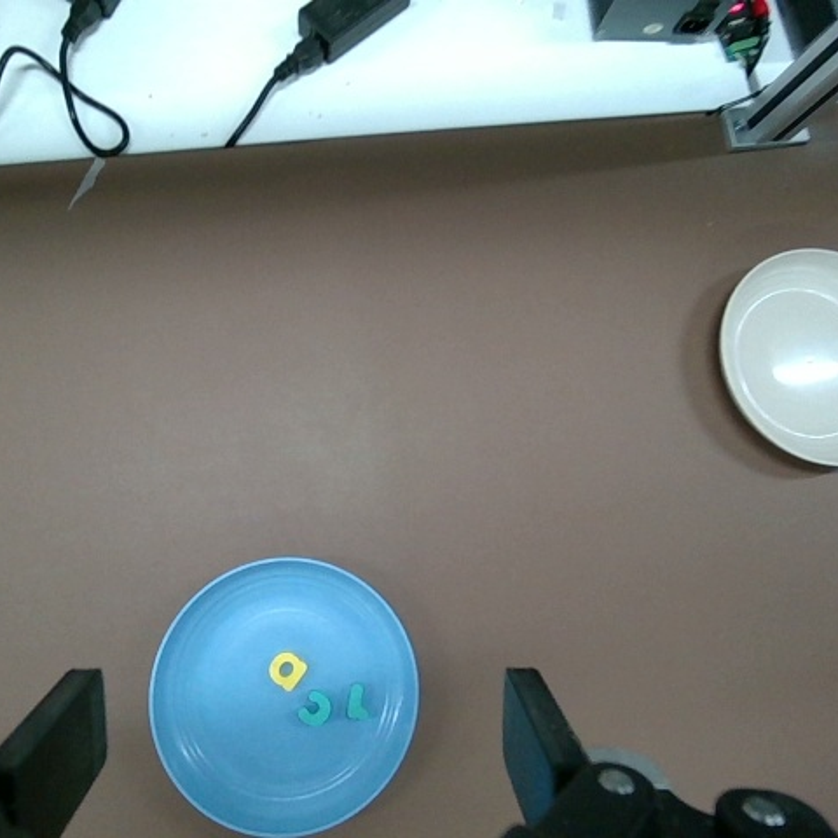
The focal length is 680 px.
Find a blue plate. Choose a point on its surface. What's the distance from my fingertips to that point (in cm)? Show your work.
Where the fingertips would meet: at (306, 682), depth ≈ 16.4 cm
Blue plate: at (267, 772), depth ≈ 50.1 cm
Forward = object depth - fingertip depth = 50.1 - 16.4 = 33.7 cm
Right of the fingertips ≈ -5.0 cm
Down from the fingertips ≈ 19.5 cm
Total distance = √(forward² + right² + down²) = √(33.7² + (-5.0)² + 19.5²) = 39.3 cm
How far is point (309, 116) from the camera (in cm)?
60.7
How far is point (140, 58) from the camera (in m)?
0.60
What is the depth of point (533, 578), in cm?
55.1
